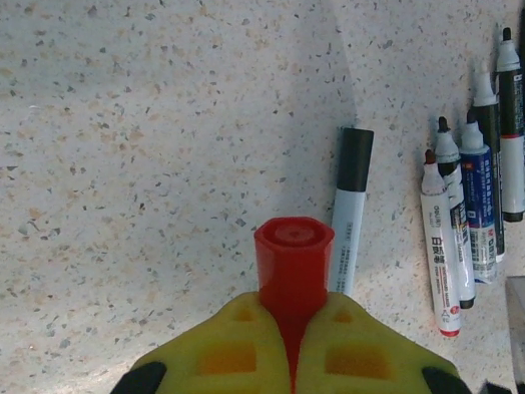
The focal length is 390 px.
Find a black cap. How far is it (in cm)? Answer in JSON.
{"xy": [357, 139], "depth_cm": 19.0}
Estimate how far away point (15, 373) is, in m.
0.14
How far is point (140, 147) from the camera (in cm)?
15.2
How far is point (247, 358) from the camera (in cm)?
7.0
